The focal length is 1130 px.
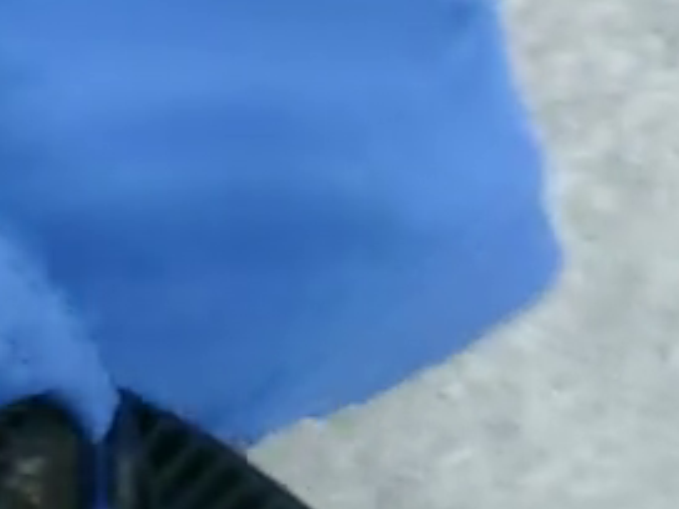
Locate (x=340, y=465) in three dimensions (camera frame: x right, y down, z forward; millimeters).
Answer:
(0, 44, 237)

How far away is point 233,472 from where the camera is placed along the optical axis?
0.378 feet

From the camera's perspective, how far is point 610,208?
0.255 meters

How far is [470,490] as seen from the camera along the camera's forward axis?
0.262 meters

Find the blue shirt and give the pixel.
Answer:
[46, 13]

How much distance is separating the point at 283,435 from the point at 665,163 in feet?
0.336

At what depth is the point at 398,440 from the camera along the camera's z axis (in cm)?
24.4

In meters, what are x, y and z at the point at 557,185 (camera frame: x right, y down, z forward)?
(0.044, -0.014, 0.244)

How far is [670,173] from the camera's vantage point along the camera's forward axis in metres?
0.261

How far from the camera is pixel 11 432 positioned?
4.67 inches

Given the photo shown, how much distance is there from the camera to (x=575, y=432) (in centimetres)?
27.4

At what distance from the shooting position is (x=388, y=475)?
24.6cm
